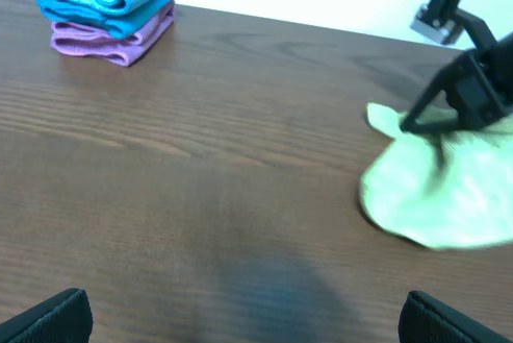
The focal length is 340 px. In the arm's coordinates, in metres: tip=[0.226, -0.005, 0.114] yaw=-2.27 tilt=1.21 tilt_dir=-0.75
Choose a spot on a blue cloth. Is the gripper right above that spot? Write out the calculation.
Blue cloth: at (113, 24)
Where the gripper would land: below the picture
Offset right in the picture ~ -0.133 m
Offset up in the picture ~ 0.344 m
Picture right, in the arm's axes = (cos(yaw), sin(yaw)) = (cos(-2.27), sin(-2.27)) = (-0.644, -0.765)
Picture up, in the arm's axes = (-sin(yaw), cos(yaw)) = (0.765, -0.644)
Move = offset right * picture right + offset up * picture up = -0.133 * (-0.644, -0.765) + 0.344 * (0.765, -0.644) = (0.349, -0.120) m
Target = tip + move = (0.226, -0.005) + (0.349, -0.120) = (0.575, -0.125) m
Length of the move = sqrt(0.349**2 + (-0.120)**2) = 0.369 m
Lined up (within 0.02 m)? 0.369 >= 0.02, so no
